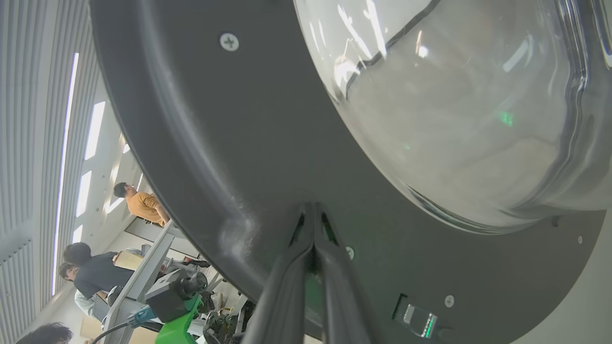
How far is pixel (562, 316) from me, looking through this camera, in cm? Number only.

36.4

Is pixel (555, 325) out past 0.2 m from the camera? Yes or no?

Yes

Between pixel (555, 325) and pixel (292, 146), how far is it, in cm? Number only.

56.1

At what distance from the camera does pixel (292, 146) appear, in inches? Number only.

4.5

